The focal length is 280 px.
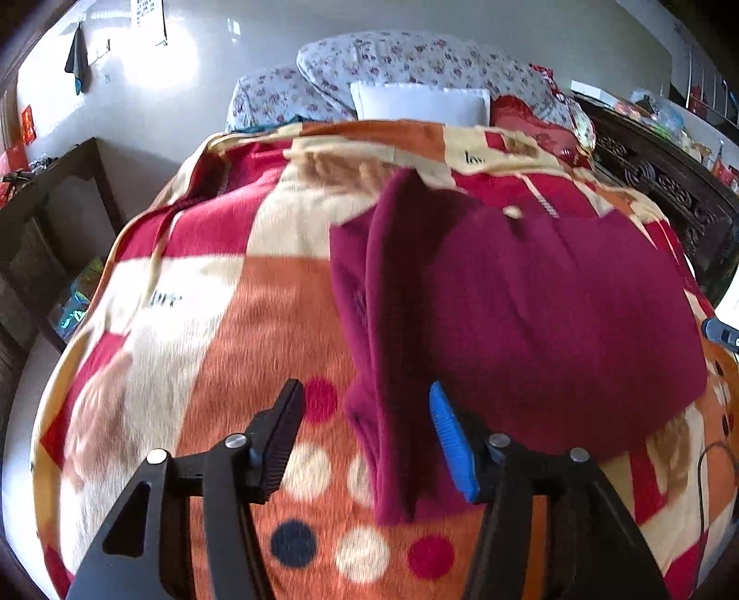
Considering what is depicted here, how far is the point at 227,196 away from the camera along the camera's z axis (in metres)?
0.286

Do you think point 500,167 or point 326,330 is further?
point 500,167

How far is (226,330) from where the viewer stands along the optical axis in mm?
202

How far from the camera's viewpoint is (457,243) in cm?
21.5

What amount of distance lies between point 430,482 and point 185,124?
1.454 m

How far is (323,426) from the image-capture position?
17.2cm

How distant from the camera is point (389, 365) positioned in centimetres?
15.5

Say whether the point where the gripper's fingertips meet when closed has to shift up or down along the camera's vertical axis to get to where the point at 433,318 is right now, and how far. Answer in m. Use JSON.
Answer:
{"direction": "up", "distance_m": 0.029}

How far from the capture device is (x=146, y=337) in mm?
186

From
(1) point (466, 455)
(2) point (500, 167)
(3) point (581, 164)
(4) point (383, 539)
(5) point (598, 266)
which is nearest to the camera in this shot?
(1) point (466, 455)

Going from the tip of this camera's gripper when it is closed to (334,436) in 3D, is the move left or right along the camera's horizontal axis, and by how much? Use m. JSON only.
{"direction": "left", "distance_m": 0.021}

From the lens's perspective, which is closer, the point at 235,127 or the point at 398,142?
the point at 398,142

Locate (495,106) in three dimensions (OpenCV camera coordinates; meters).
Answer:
(0.405, -0.643, 0.659)

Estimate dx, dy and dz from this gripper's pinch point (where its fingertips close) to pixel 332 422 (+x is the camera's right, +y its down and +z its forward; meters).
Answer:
(-0.023, 0.039, 0.044)

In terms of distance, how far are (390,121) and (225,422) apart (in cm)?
49.9

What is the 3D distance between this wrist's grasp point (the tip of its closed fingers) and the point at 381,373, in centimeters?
2.3

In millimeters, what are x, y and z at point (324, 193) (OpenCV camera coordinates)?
(-45, -123, 278)

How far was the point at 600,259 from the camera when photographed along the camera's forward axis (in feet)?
0.667

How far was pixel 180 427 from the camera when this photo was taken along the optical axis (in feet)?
0.497

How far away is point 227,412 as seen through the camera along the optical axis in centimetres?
16.7

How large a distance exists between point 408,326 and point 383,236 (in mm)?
62

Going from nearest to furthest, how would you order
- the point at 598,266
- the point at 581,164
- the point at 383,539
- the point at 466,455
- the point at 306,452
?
1. the point at 466,455
2. the point at 383,539
3. the point at 306,452
4. the point at 598,266
5. the point at 581,164

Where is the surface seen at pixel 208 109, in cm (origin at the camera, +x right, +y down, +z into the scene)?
(-68.0, -85.9, 84.2)

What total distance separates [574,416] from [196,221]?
15.54 inches

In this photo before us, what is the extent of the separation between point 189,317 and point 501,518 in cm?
24.4

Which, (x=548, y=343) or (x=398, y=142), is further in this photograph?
(x=398, y=142)

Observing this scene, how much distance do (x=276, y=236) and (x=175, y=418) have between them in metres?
0.177
